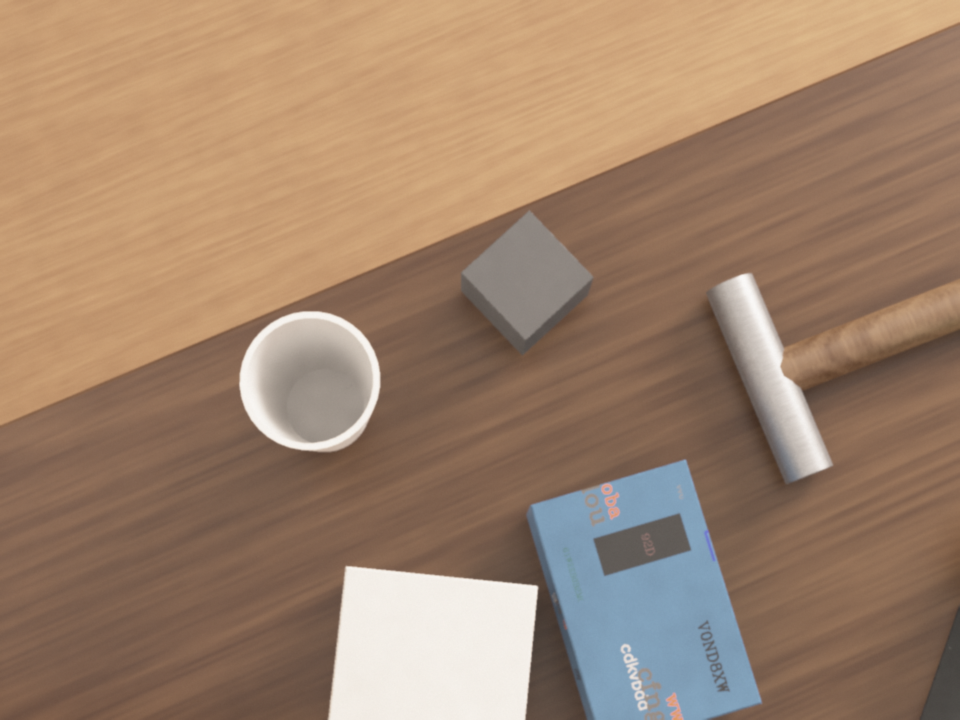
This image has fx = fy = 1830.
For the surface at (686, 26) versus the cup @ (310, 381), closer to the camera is the cup @ (310, 381).
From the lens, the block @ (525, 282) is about 0.94 metres away.
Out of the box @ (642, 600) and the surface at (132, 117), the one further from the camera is the surface at (132, 117).
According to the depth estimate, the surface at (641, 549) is 0.90 metres from the camera.
